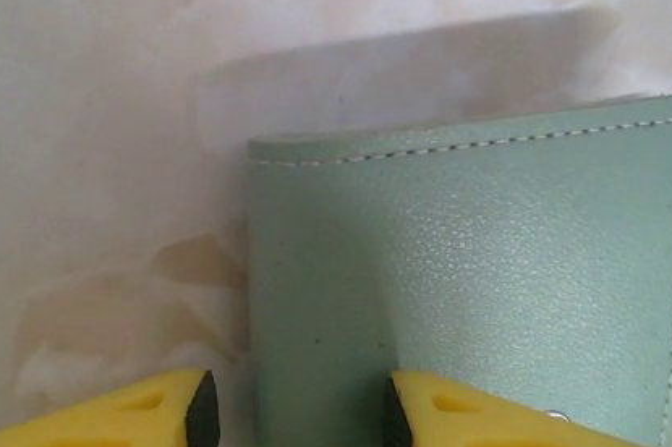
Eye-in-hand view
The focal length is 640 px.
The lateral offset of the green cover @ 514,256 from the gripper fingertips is 0.031 m right.
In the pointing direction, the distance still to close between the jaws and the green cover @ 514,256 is 0.007 m.
